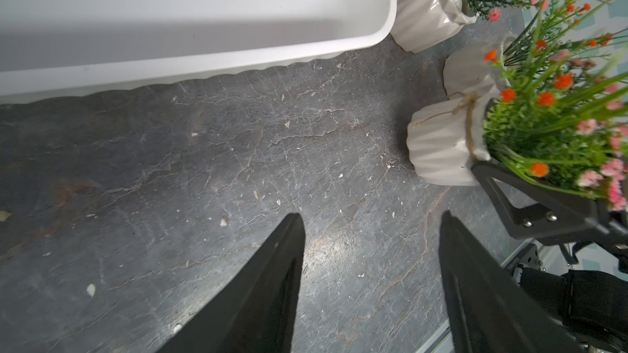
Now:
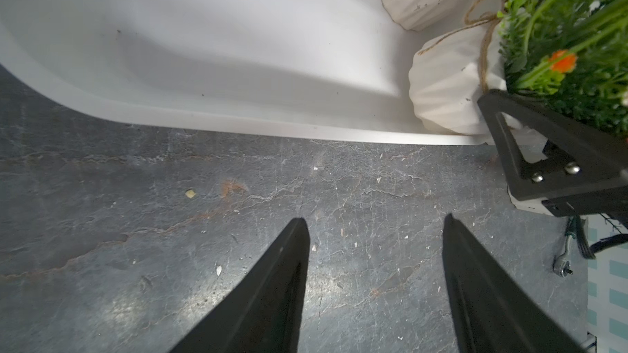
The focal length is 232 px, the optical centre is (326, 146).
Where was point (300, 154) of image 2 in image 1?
[165, 123]
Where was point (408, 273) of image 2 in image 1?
[353, 211]
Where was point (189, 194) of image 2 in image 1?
[1, 216]
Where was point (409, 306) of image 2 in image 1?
[362, 241]
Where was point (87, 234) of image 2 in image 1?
out of view
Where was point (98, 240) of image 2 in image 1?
out of view
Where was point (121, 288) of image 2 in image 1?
out of view
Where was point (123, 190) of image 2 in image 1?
out of view
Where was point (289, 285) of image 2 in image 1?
on the gripper
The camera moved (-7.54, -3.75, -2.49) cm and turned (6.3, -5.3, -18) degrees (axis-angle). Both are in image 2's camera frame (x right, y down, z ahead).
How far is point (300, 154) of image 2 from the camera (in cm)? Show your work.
In image 1: (165, 123)
Lens distortion: small
With the camera's turn undone = (165, 123) rotated by (-6.3, 5.3, 18) degrees = (207, 107)
Shift in x = 207 - 300 = -93 px
Pixels from centre = 207 - 326 = -119 px
Depth = (focal length * move right - pixels from centre * move ahead) / shift = (232 * (-7.54) - (-119) * (-2.49)) / (-93) = (-1749.28 - 296.31) / (-93) = -2045.59 / (-93) = 22.0 cm
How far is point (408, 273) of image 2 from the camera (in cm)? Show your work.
In image 1: (353, 211)
Lens distortion: small, but non-square pixels can throw off triangulation
Estimated depth: about 29.5 cm
